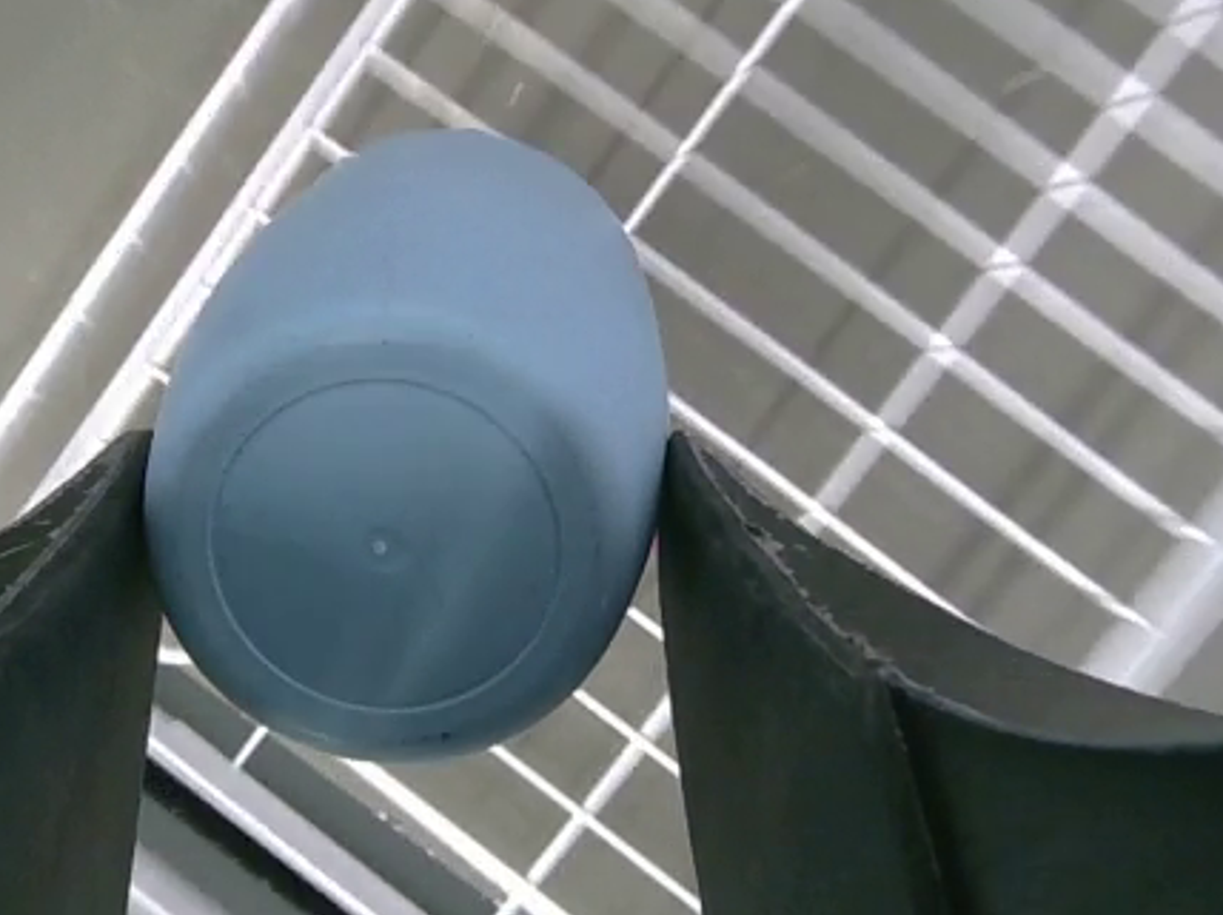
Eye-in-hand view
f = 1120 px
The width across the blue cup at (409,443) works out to 0.053 m.
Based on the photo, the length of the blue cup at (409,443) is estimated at 0.081 m.
